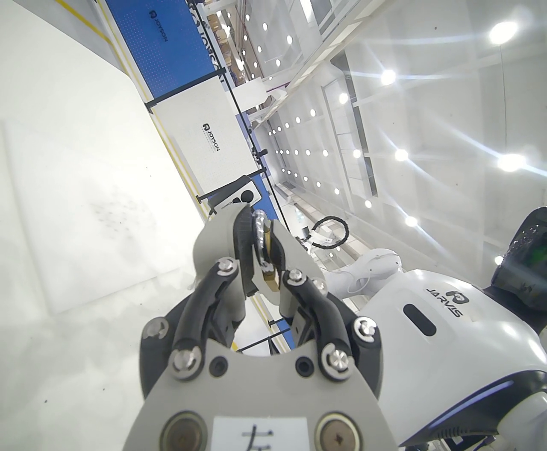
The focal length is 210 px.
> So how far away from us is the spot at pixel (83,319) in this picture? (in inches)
7.6in
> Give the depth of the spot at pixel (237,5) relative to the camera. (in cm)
530.7cm
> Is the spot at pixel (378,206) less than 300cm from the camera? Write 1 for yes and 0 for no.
0
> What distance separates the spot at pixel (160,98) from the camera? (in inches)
108.4in
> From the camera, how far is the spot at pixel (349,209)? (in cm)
626.8cm
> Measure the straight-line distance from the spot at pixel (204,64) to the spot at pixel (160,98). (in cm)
75.4cm
